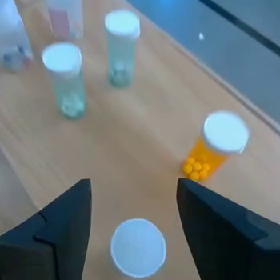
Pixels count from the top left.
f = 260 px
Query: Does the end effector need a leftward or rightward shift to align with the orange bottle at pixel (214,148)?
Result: Right
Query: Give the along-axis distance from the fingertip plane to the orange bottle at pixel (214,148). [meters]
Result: About 0.043m
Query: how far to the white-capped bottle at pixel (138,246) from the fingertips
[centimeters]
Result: About 3.2cm
